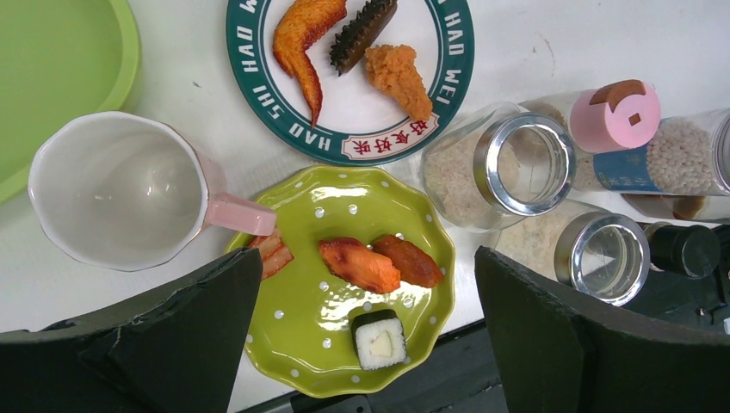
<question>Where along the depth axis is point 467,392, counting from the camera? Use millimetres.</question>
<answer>366 mm</answer>
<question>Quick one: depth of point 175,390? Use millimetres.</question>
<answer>86 mm</answer>
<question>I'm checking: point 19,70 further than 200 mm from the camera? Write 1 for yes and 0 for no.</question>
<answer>1</answer>
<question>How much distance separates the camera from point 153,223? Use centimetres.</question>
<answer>27.6 cm</answer>
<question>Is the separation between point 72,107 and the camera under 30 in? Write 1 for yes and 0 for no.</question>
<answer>1</answer>
